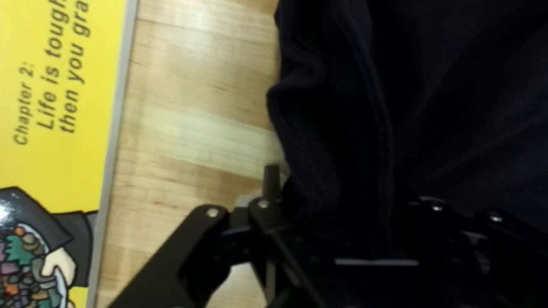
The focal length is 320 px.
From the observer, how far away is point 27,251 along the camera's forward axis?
0.152m

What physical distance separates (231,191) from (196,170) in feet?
0.070

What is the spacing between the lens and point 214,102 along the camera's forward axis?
6.31 inches

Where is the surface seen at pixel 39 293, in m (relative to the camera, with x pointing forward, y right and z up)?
(0.157, -0.116, -0.069)

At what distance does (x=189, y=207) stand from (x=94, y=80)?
0.246ft

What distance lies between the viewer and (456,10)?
0.506 feet

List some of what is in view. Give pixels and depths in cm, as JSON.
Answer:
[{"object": "yellow book", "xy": [82, 85], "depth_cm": 14.2}, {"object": "black cloth", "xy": [464, 85], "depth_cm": 16.5}]

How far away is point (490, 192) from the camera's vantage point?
171 millimetres

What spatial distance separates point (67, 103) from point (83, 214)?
0.174 feet

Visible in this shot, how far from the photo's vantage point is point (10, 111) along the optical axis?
14.0cm

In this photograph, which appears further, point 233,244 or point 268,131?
point 268,131

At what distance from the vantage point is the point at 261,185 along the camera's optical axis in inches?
6.54

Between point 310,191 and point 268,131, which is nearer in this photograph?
point 310,191

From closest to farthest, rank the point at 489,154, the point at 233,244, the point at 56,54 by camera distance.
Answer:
the point at 233,244 → the point at 56,54 → the point at 489,154

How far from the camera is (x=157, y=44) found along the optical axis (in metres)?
0.151

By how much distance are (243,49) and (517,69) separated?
0.458 ft

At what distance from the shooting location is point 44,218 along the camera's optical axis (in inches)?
5.93

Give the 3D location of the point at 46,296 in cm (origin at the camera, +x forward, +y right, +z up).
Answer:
(15.8, -11.3, -7.1)
